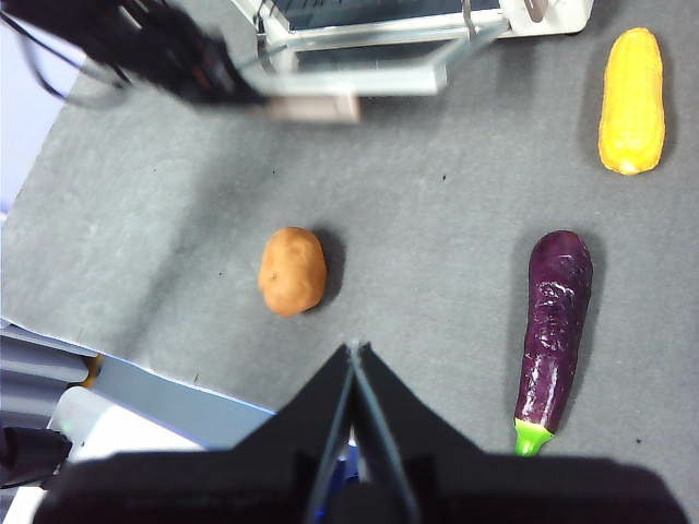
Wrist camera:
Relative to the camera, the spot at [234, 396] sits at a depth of 50 cm.
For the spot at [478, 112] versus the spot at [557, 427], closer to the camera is the spot at [557, 427].
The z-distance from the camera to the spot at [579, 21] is 42 cm.
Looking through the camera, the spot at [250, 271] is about 55 cm away.
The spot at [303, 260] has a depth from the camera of 46 cm.
